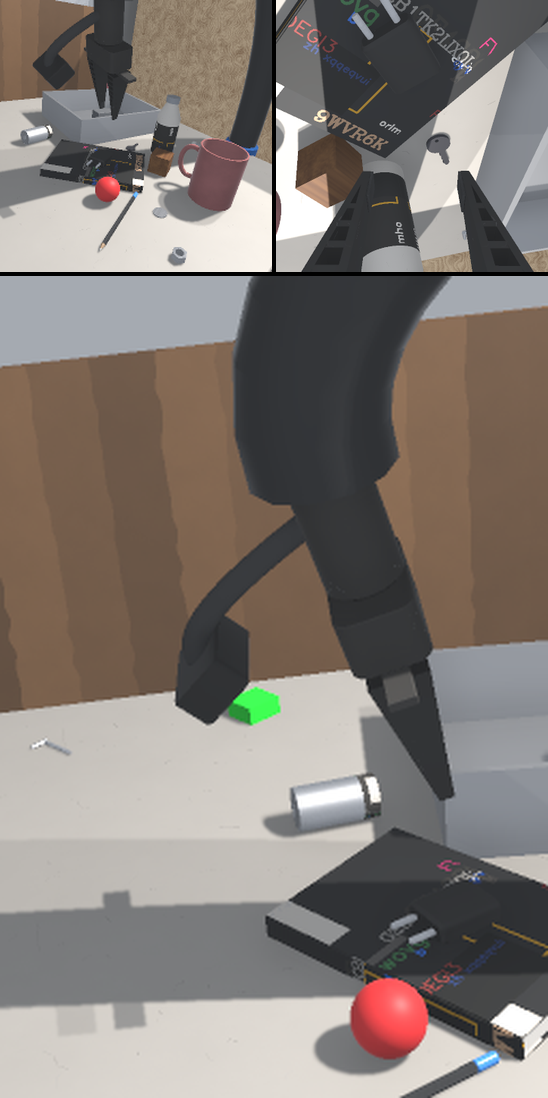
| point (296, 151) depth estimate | 29 centimeters |
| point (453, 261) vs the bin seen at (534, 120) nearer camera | the bin seen at (534, 120) |
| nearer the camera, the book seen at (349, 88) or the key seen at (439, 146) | the book |
